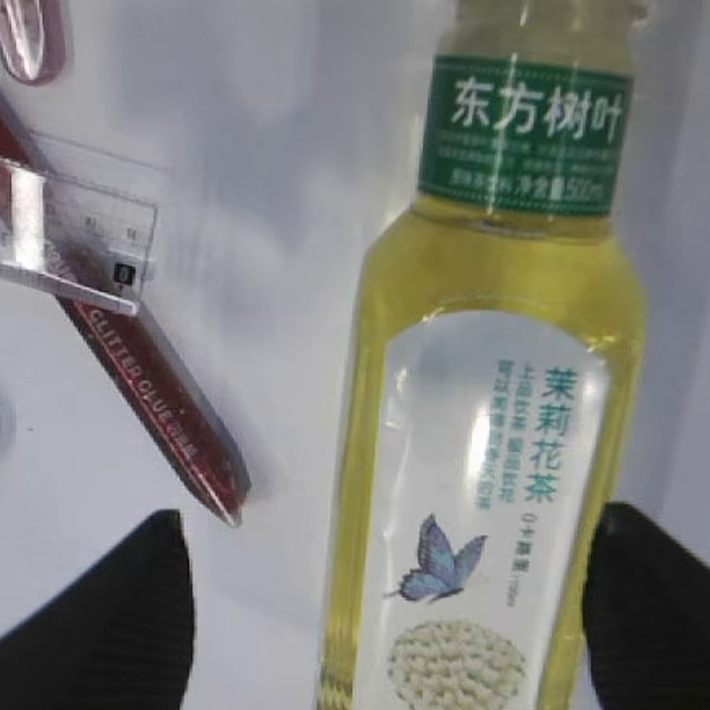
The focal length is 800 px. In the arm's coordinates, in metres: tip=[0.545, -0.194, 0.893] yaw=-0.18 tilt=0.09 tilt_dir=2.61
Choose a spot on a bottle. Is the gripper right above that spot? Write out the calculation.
Bottle: pixel (495, 425)
Spot straight below the gripper: (397, 415)
Error right in the picture: about 0.019 m
Error up in the picture: about 0.000 m
Picture right, in the arm's axes = (cos(yaw), sin(yaw)) = (cos(-0.18), sin(-0.18)) = (0.984, -0.179)
Picture up, in the arm's axes = (-sin(yaw), cos(yaw)) = (0.179, 0.984)
Move = error right * picture right + error up * picture up = 0.019 * (0.984, -0.179) + 0.000 * (0.179, 0.984) = (0.019, -0.003) m
Goal = tip + move = (0.545, -0.194) + (0.019, -0.003) = (0.564, -0.197) m
Length of the move = sqrt(0.019^2 + (-0.003)^2) = 0.019 m
Lined up (within 0.02 m)? 0.019 < 0.02, so yes
